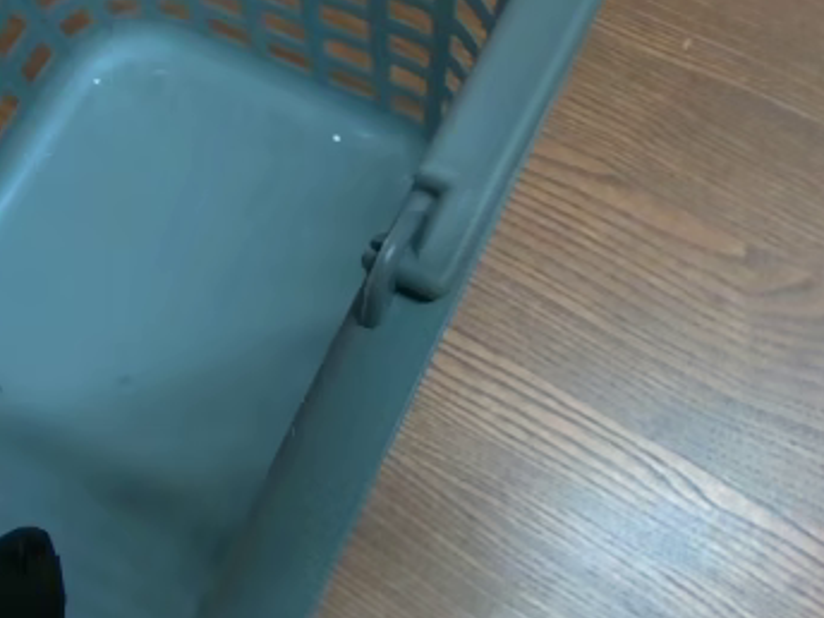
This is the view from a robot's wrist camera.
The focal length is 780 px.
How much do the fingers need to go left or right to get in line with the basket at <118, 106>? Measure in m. left by 0.186 metres
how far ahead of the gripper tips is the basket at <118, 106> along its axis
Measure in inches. 13.8 inches
